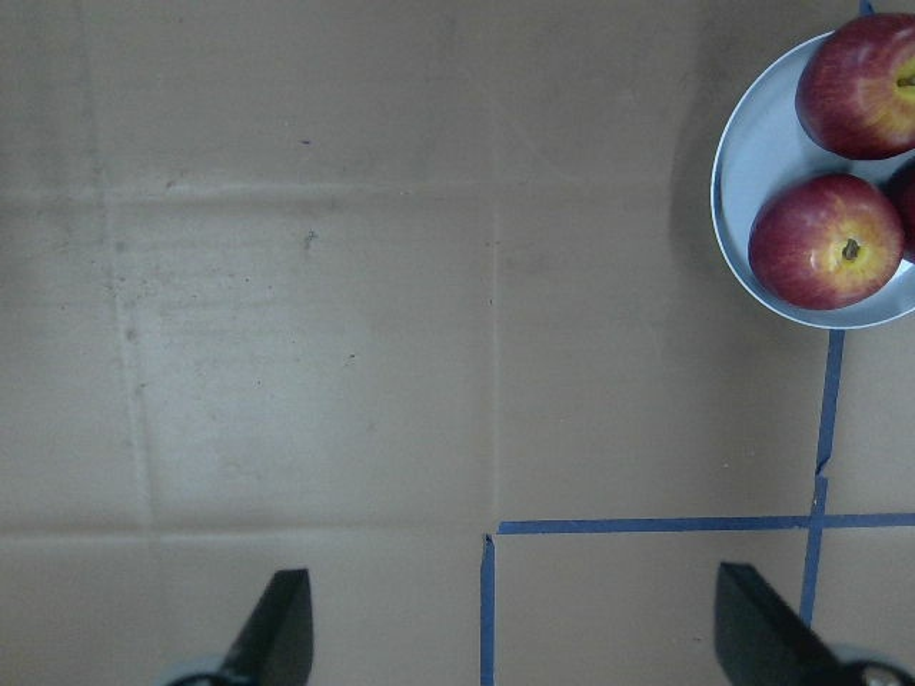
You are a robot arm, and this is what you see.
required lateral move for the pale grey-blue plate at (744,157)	right
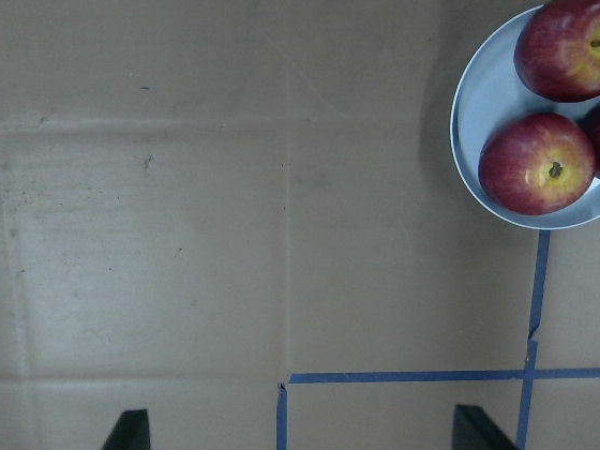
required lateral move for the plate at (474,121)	right
